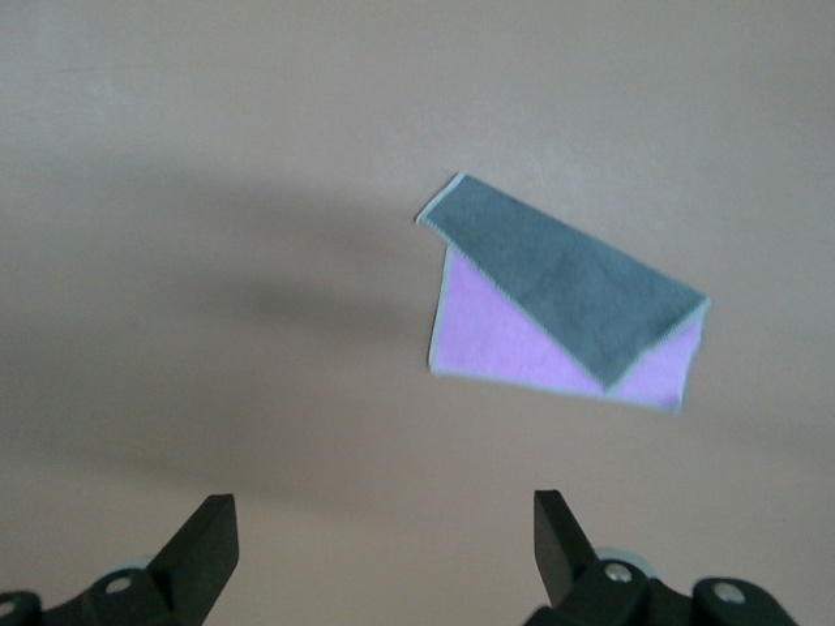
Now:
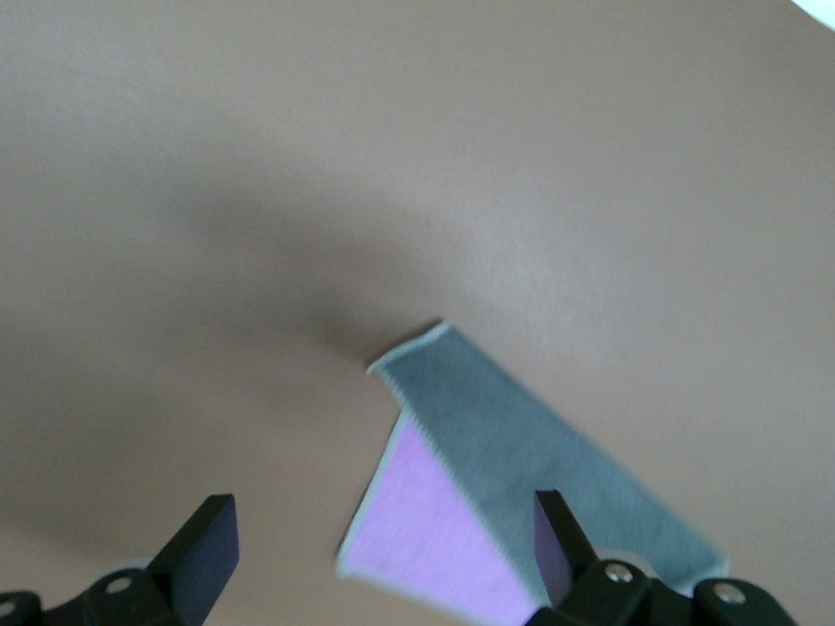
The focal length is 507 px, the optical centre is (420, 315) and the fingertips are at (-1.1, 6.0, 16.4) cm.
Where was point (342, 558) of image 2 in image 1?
[432, 363]
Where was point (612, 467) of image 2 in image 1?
[607, 248]
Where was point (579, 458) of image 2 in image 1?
[582, 247]
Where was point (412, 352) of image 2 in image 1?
[444, 199]
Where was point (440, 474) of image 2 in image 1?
[485, 284]
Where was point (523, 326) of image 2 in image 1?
[517, 161]
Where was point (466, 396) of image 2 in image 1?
[489, 222]
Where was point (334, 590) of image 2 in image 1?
[434, 387]
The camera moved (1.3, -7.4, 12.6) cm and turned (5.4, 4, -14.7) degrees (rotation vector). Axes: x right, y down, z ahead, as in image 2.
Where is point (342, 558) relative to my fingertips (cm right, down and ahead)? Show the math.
Same point in image 1: (432, 363)
Lens distortion: small
Without the rotation = (432, 363) rotated by (-5.4, -4, 14.7) degrees = (378, 408)
Disparity in y = 408 − 558 = -150 px
Pixels from centre = 408 − 315 = 93 px
Depth = (focal length × move down − pixels from centre × move ahead) ÷ disparity = (507 × (-7.4) − 93 × 12.6) ÷ (-150) = (-3751.8 − 1171.8) ÷ (-150) = -4923.6 ÷ (-150) = 32.8 cm
Right of the camera ≈ -5.1 cm
Down from the camera ≈ 15.9 cm
Offset = (right, down, depth) − fingertips = (-5.1, 15.9, 32.8) − (-1.1, 6.0, 16.4) = (-4.0, 9.9, 16.4) cm
Would the fingertips close on that exact spot? no
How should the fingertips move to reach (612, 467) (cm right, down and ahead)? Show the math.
Same point in image 1: (607, 248)
Lens distortion: small
Without the rotation = (607, 248) rotated by (-5.4, -4, 14.7) degrees = (572, 340)
Disparity in y = 340 − 467 = -127 px
Pixels from centre = 340 − 315 = 25 px
Depth = (focal length × move down − pixels from centre × move ahead) ÷ disparity = (507 × (-7.4) − 25 × 12.6) ÷ (-127) = (-3751.8 − 315) ÷ (-127) = -4066.8 ÷ (-127) = 32.0 cm
Right of the camera = (x − centre x) × depth ÷ focal length = (612 − 420) × 32.0 ÷ 507 = 12.1 cm
Down from the camera = (y − centre y) × depth ÷ focal length = (467 − 315) × 32.0 ÷ 507 = 9.6 cm
Offset = (right, down, depth) − fingertips = (12.1, 9.6, 32.0) − (-1.1, 6.0, 16.4) = (13.2, 3.6, 15.6) cm
Would the fingertips close on that exact spot? no
